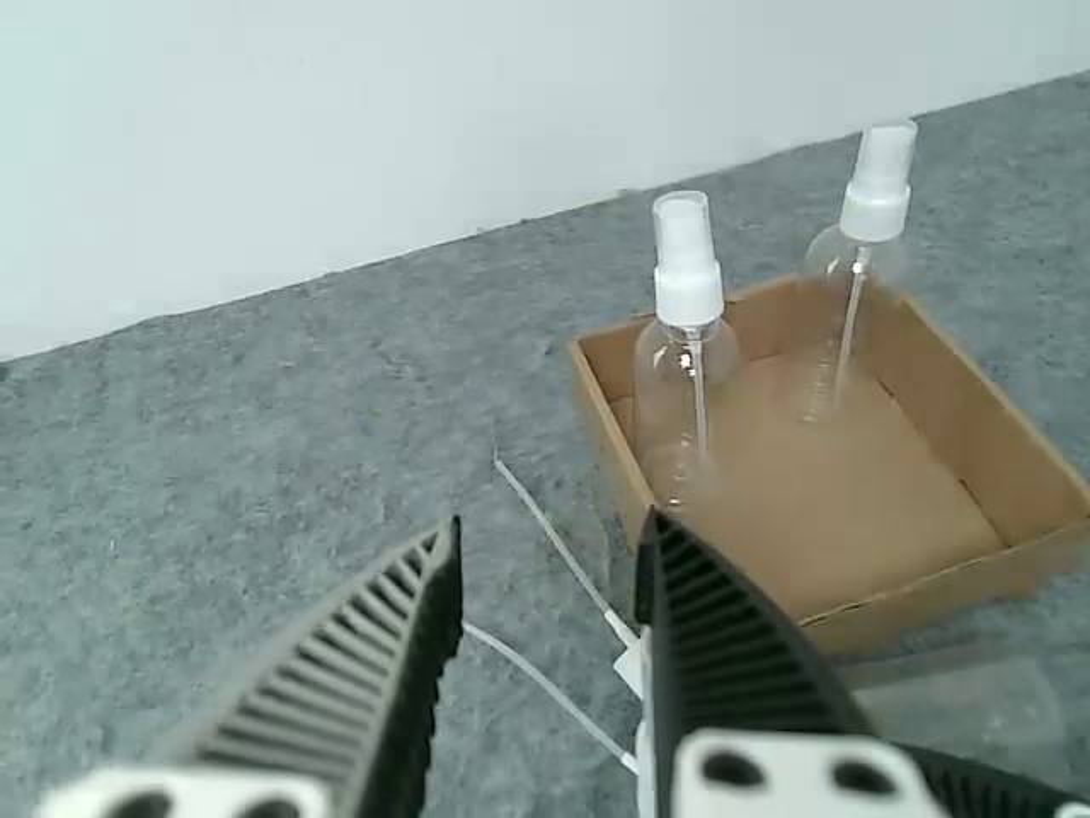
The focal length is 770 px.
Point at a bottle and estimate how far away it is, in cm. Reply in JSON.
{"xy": [687, 358], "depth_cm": 26.6}
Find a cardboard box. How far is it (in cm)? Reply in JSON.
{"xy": [913, 510], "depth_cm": 30.7}
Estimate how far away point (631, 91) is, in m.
0.425
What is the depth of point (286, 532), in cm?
32.9
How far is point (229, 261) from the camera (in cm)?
42.5
